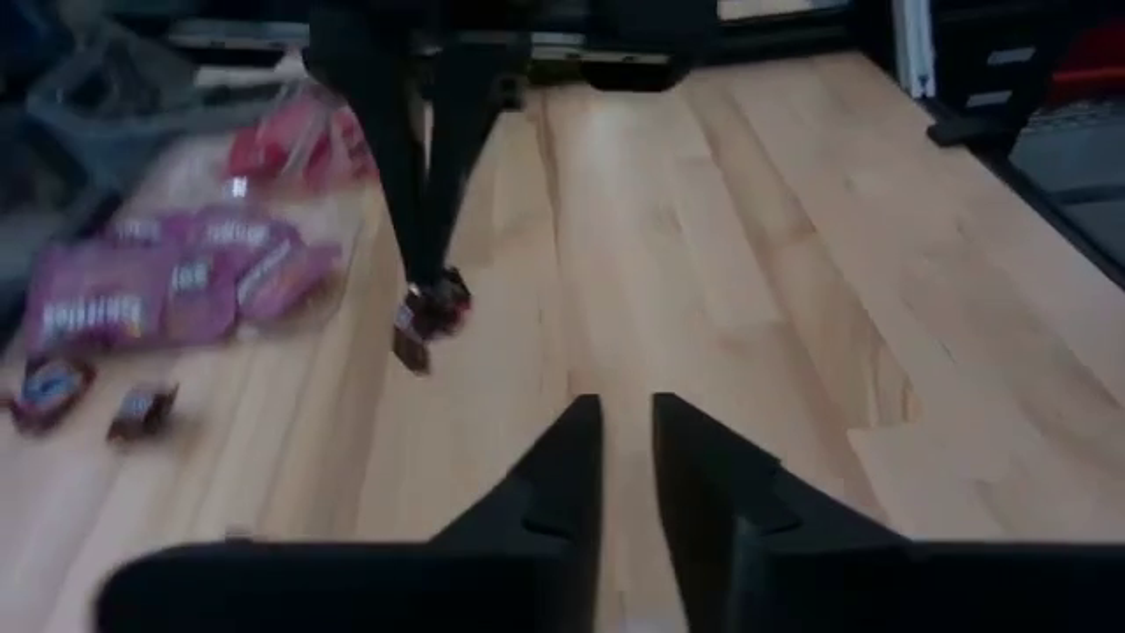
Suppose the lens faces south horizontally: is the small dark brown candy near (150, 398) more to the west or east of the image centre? east
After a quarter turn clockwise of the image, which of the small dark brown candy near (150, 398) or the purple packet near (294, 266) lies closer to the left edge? the small dark brown candy
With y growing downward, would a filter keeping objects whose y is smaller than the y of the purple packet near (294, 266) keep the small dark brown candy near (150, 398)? no
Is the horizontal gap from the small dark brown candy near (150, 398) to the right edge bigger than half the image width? yes
